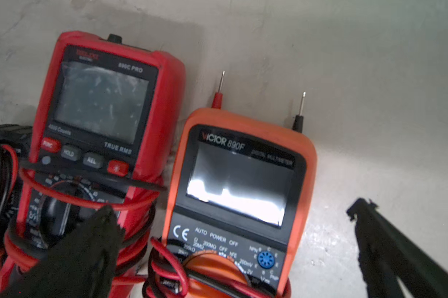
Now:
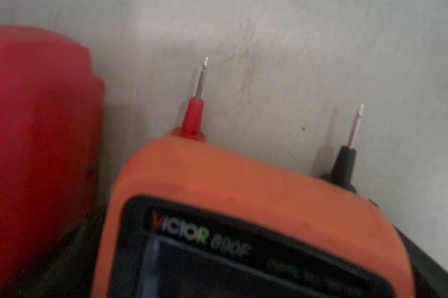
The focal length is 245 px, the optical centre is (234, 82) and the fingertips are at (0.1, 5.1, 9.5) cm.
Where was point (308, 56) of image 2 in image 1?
[297, 77]
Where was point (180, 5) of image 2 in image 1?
[230, 45]
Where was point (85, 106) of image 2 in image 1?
[180, 90]
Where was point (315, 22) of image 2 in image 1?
[302, 59]
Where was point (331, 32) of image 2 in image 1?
[311, 65]
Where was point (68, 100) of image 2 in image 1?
[177, 86]
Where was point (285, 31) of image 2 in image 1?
[285, 63]
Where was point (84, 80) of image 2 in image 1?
[182, 77]
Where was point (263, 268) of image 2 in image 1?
[250, 154]
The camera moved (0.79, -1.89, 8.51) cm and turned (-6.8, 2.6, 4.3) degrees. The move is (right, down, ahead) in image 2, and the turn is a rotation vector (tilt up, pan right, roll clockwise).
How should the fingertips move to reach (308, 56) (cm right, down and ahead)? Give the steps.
Same point in image 1: (297, 77)
Lens distortion: small
Without the rotation = (297, 77) rotated by (6.8, -2.6, -4.3) degrees = (284, 44)
Disparity in x = 284 − 308 = -24 px
Pixels from centre = 284 − 234 = 50 px
Depth = (focal length × move right − pixels from centre × move ahead) ÷ disparity = (245 × 0.79 − 50 × 8.51) ÷ (-24) = (193.55 − 425.5) ÷ (-24) = -231.95 ÷ (-24) = 9.7 cm
Right of the camera = (x − centre x) × depth ÷ focal length = (308 − 234) × 9.7 ÷ 245 = 2.9 cm
Down from the camera = (y − centre y) × depth ÷ focal length = (56 − 82) × 9.7 ÷ 245 = -1.0 cm
Offset = (right, down, depth) − fingertips = (2.9, -1.0, 9.7) − (0.1, 5.1, 9.5) = (2.8, -6.1, 0.2) cm
Would closing now pinch that exact spot? no
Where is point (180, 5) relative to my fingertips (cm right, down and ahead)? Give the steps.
Same point in image 1: (230, 45)
Lens distortion: small
Without the rotation = (230, 45) rotated by (6.8, -2.6, -4.3) degrees = (215, 15)
Disparity in x = 215 − 180 = 35 px
Pixels from centre = 215 − 234 = -19 px
Depth = (focal length × move right − pixels from centre × move ahead) ÷ disparity = (245 × 0.79 − (-19) × 8.51) ÷ 35 = (193.55 − (-161.69)) ÷ 35 = 355.24 ÷ 35 = 10.1 cm
Right of the camera ≈ -2.2 cm
Down from the camera ≈ -3.0 cm
Offset = (right, down, depth) − fingertips = (-2.2, -3.0, 10.1) − (0.1, 5.1, 9.5) = (-2.3, -8.1, 0.6) cm
Would closing now pinch that exact spot? no
